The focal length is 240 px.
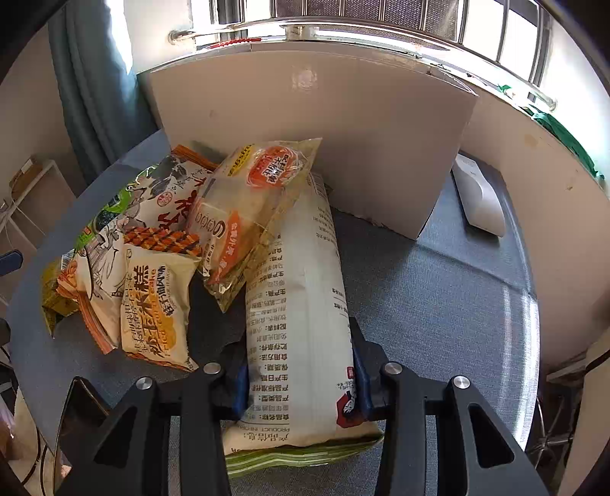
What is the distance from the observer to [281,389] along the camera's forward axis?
0.252 feet

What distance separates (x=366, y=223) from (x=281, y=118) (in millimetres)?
101

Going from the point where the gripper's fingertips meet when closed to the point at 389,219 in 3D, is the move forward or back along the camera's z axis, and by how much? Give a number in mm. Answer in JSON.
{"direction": "forward", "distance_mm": 37}

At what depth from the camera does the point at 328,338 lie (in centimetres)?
8.6

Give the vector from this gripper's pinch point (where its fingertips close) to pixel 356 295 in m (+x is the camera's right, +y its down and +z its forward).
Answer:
(0.034, -0.016, 0.013)

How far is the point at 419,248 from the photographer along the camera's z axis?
0.537 ft

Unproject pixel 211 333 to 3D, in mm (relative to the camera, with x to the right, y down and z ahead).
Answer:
(-53, 41, 128)

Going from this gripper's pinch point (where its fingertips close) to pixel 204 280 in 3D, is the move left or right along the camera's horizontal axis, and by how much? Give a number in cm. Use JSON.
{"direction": "left", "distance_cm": 4.4}

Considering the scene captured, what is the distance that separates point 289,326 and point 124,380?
122mm

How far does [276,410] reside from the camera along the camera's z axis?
73 millimetres

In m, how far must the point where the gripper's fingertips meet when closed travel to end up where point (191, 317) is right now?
0.069

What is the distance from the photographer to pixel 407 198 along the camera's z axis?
14.5cm

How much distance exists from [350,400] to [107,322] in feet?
0.452

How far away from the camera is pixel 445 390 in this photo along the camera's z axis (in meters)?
0.067

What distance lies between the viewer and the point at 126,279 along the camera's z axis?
10.2 cm

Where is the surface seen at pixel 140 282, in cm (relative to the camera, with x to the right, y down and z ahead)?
(-8.1, 0.9, 9.8)

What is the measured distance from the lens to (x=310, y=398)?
0.247 feet

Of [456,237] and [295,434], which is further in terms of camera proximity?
[456,237]

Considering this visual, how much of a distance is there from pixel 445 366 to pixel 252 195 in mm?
144

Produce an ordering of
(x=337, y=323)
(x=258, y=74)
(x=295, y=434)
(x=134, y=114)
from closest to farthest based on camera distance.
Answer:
1. (x=295, y=434)
2. (x=337, y=323)
3. (x=258, y=74)
4. (x=134, y=114)

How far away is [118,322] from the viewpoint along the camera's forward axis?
0.343ft

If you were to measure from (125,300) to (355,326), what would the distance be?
4.81 inches

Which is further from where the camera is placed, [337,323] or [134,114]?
[134,114]

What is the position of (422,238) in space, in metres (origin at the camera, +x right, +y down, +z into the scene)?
(0.098, -0.020, 0.169)

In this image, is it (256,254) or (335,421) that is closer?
(335,421)

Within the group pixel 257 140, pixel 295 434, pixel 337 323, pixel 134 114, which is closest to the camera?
pixel 295 434

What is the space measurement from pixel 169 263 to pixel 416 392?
0.380 ft
